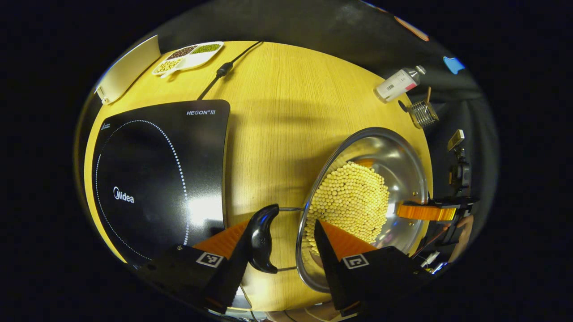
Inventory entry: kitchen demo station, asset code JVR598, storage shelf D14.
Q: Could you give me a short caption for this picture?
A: A robot gripper reaches over a wooden table set up with kitchen items.
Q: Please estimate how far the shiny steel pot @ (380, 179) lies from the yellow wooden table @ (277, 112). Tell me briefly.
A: roughly 21.2 cm
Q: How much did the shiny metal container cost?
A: I can't tell its price from the photo.
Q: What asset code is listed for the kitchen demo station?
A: JVR598
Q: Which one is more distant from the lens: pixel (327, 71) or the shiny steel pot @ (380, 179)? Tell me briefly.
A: Pixel (327, 71) is further away.
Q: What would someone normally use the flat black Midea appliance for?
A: It is a cooktop, normally used for heating pots and pans to cook food.
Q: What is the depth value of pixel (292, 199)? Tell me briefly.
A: It's 18.0 cm away.
